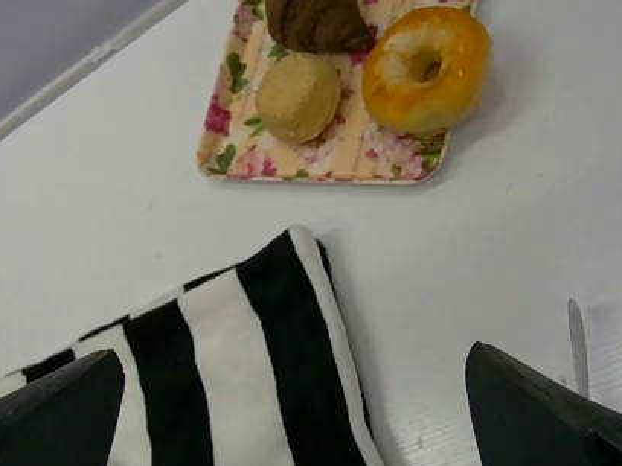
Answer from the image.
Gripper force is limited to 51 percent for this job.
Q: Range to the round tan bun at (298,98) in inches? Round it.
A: 17 inches
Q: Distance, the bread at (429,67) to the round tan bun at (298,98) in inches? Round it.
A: 4 inches
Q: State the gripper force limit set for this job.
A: The gripper force limit is 51 percent.
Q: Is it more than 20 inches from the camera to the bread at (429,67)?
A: no
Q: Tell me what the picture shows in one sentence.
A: A black-and-white striped cloth lies on a white surface near a floral tray holding bread-like items, with dark gripper fingers at the lower edge.
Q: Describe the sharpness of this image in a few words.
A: Slightly soft and grainy.
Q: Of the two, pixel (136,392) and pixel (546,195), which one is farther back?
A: pixel (136,392)
